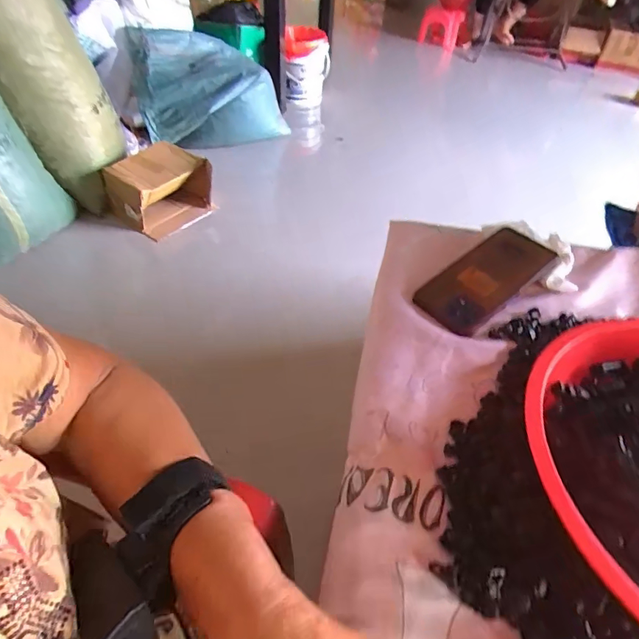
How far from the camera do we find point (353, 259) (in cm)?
185.9

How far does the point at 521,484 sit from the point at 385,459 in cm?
9.7

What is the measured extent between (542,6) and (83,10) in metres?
1.764

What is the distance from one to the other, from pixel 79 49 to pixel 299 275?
1.080 metres

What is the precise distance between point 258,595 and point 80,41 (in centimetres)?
145.5

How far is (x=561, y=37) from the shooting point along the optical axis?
1.955 meters

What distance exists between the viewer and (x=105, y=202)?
3.942 feet

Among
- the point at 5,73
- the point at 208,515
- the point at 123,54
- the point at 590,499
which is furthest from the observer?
the point at 123,54

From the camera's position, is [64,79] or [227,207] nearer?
[64,79]

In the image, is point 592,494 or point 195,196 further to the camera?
point 195,196

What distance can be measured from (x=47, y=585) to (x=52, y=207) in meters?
1.115

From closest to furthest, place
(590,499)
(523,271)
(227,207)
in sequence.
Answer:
(590,499) → (523,271) → (227,207)

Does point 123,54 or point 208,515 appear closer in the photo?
point 208,515

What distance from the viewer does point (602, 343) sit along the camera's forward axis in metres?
0.325

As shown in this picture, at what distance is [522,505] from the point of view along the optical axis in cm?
29.5

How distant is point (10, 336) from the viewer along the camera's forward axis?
8.83 inches

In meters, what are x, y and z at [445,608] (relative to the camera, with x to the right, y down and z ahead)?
(0.080, 0.184, 0.272)

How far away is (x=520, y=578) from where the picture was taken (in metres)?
0.272

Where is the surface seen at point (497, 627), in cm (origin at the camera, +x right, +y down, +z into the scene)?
(11.1, 19.2, 26.6)

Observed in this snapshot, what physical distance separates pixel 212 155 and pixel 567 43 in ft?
5.483

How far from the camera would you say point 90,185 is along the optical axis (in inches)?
46.06

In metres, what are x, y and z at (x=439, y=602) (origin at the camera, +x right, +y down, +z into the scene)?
(0.077, 0.181, 0.274)

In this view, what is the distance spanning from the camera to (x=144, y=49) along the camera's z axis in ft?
3.702
